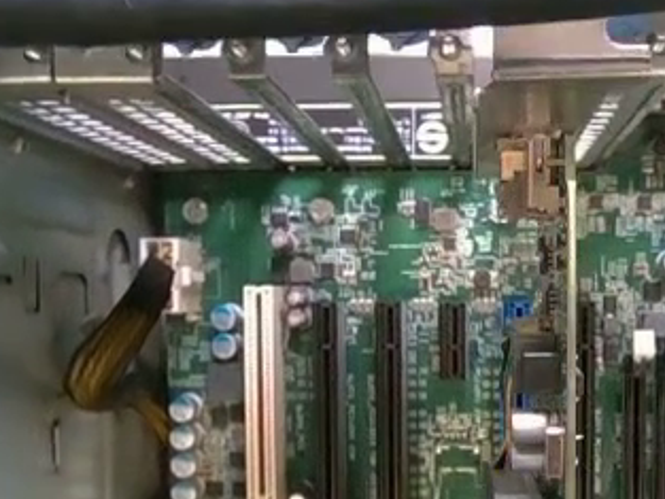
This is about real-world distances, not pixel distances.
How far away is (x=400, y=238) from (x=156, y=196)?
0.273ft

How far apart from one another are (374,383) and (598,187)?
9.7 cm

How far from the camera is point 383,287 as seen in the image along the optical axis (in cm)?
27.6

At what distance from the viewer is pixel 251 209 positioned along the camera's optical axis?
0.286 m

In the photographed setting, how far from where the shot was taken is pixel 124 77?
0.177m

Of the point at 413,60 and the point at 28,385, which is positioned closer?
the point at 413,60

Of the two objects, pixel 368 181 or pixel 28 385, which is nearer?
pixel 28 385

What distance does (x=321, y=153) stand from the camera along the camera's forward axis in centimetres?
25.8

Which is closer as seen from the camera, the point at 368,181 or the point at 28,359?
the point at 28,359

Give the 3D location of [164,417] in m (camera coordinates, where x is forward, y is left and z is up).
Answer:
(0.286, 0.055, -0.056)

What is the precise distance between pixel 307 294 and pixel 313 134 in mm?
65

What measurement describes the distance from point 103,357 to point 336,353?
77 millimetres

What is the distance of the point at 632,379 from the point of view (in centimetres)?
25.4

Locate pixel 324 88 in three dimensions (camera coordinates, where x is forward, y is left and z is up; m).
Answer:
(0.188, 0.001, 0.034)

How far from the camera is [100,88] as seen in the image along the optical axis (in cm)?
18.3

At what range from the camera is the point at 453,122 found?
21.3 cm

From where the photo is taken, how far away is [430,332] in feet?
0.893
